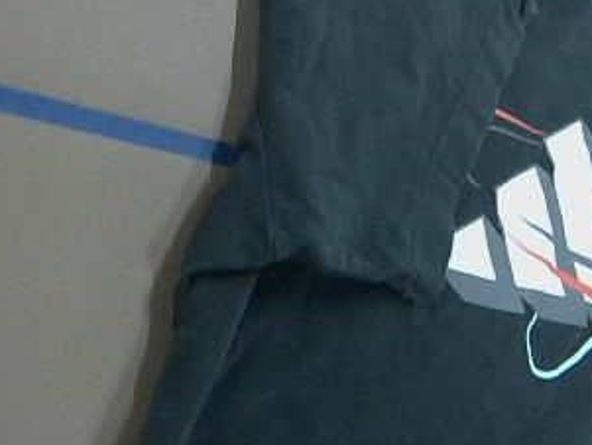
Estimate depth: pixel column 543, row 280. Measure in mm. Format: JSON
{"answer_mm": 483}
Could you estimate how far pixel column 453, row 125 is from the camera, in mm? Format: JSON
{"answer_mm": 450}
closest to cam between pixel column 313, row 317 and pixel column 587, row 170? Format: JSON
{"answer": "pixel column 313, row 317"}
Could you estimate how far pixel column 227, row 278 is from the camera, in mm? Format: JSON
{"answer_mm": 362}
